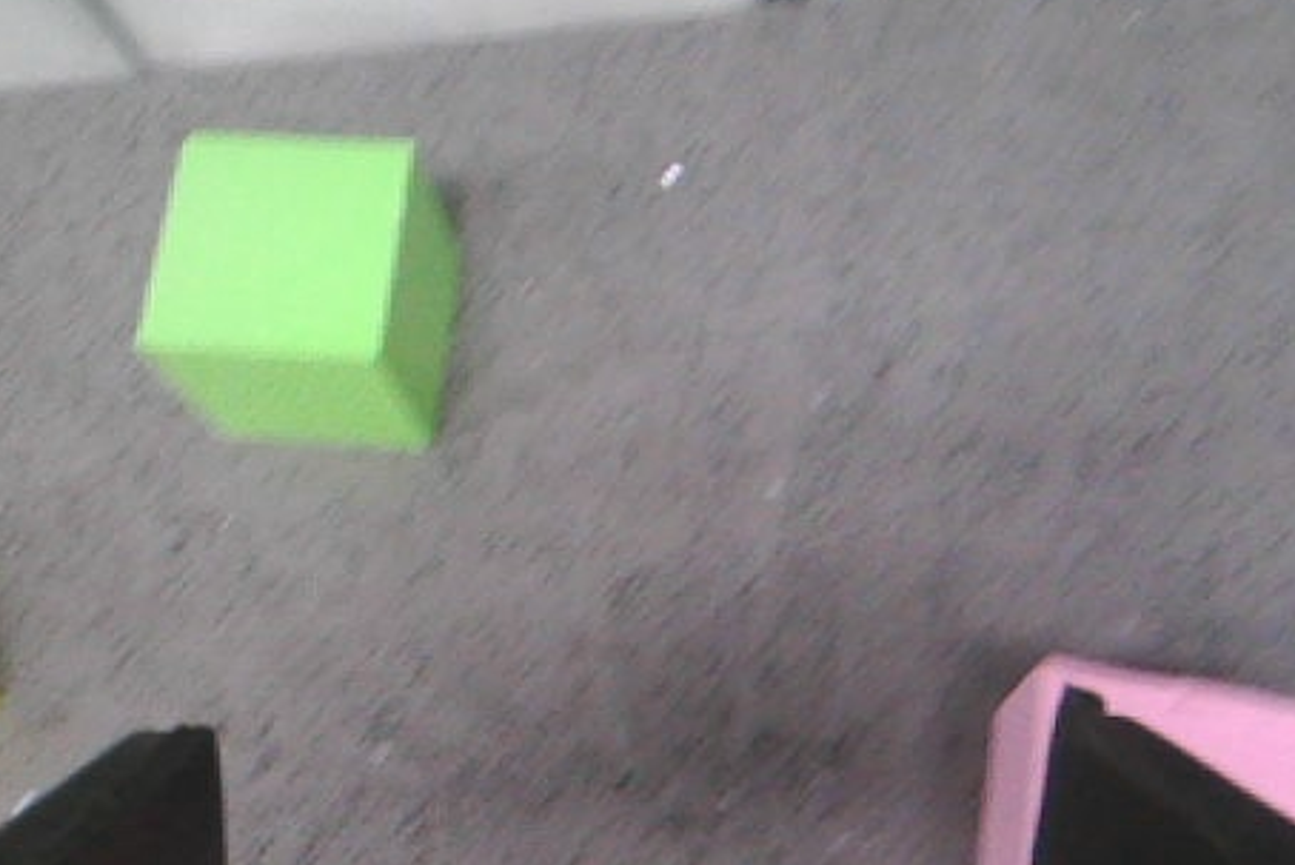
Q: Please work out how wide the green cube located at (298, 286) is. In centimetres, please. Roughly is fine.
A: 9 centimetres
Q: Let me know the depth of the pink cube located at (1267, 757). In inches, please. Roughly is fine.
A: 11 inches
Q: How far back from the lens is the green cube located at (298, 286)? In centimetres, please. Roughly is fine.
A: 34 centimetres
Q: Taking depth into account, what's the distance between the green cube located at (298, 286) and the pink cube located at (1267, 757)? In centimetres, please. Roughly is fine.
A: 24 centimetres
